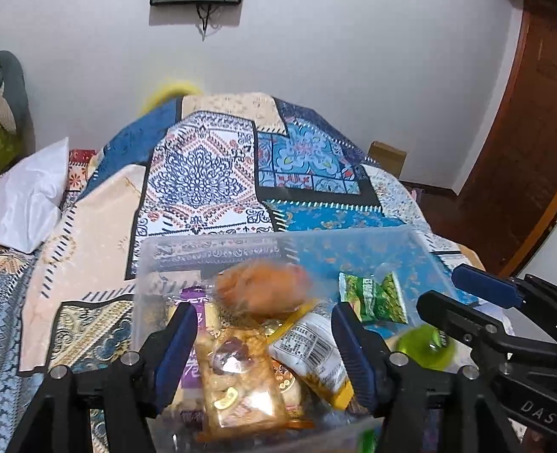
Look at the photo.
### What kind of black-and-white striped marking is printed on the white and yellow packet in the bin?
Barcode

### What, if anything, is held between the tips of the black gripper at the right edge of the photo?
A round green object

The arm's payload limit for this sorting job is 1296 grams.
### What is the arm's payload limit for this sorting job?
The arm's payload limit is 1296 grams.

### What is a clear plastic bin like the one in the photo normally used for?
It is normally used for storing and carrying things.

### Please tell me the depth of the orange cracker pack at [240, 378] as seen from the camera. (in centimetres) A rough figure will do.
14 centimeters

